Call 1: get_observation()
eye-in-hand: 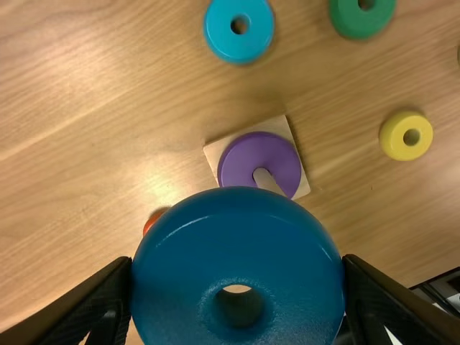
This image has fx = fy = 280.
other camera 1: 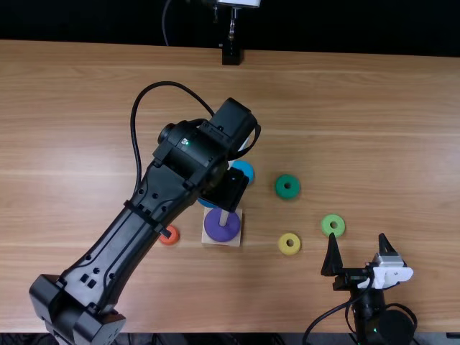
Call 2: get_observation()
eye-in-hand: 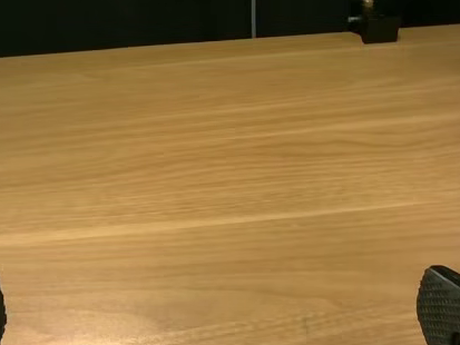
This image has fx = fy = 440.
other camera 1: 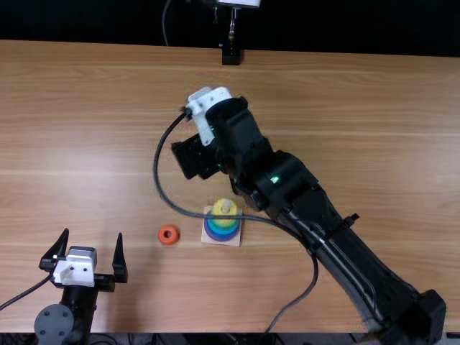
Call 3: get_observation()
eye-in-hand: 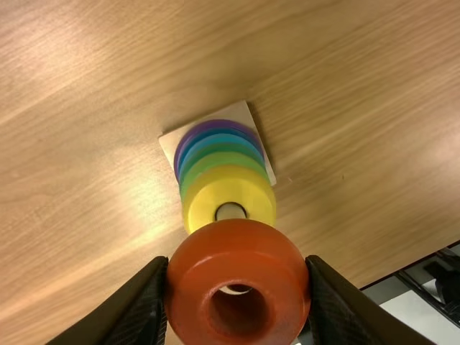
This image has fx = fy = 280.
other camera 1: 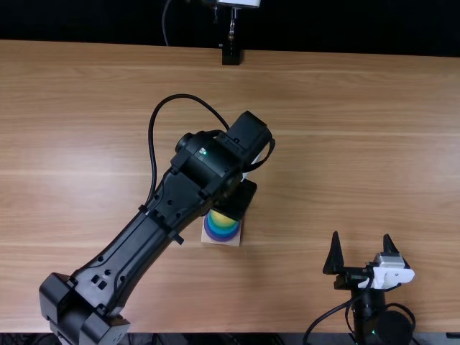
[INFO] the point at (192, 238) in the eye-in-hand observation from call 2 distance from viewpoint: 30.2 cm
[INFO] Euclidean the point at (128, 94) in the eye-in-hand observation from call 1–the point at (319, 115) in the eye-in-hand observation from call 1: 18.9 cm
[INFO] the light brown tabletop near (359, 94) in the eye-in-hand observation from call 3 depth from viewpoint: 27.0 cm
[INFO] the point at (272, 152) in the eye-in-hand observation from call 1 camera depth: 25.3 cm
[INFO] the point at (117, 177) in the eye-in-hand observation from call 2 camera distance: 35.5 cm
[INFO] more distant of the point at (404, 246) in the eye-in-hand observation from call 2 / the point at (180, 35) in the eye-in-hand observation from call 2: The point at (180, 35) in the eye-in-hand observation from call 2
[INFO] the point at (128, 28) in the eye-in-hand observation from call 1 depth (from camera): 25.6 cm
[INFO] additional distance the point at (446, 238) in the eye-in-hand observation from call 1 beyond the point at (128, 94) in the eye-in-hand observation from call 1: 5.3 cm
